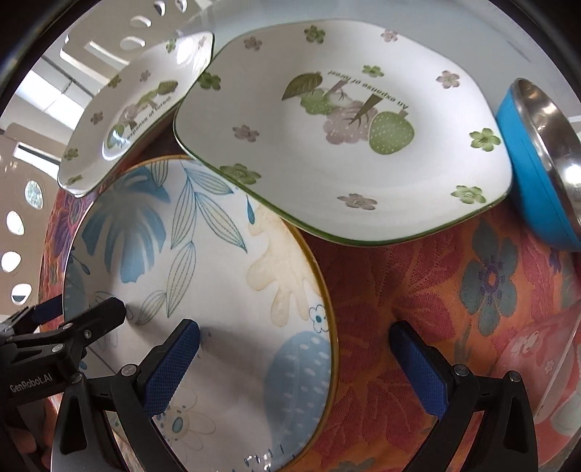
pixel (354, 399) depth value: 9.2 centimeters
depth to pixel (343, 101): 11.2 centimeters
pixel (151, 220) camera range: 11.2 centimeters
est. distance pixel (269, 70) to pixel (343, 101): 5.4 centimeters
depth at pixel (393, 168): 9.8 centimeters
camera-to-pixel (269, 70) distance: 10.9 centimeters
